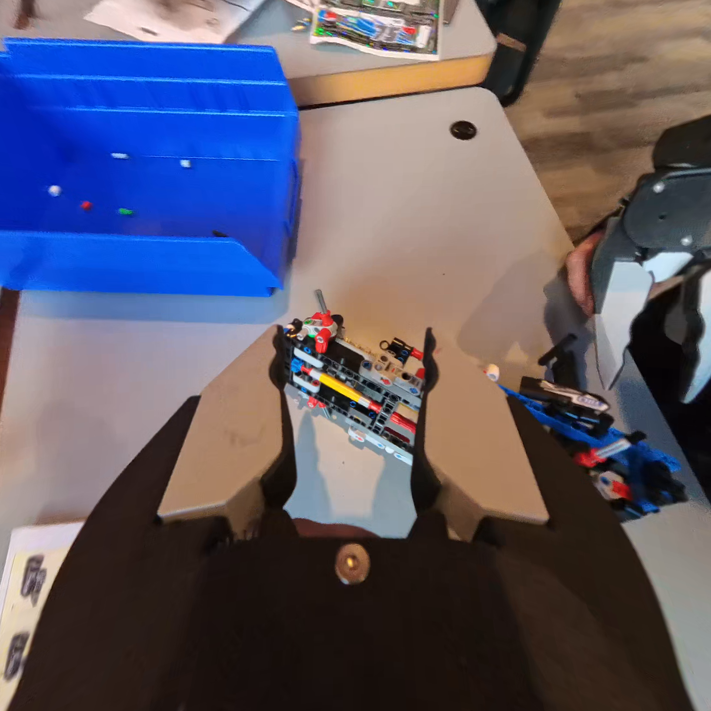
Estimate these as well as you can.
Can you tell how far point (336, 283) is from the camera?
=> Roughly 31.1 cm.
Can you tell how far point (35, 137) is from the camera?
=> Roughly 31.9 cm.
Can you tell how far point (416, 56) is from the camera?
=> Roughly 37.1 cm.
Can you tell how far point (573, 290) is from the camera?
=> Roughly 26.8 cm.
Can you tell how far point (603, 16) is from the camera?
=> Roughly 168.0 cm.
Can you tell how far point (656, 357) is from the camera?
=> Roughly 29.7 cm.
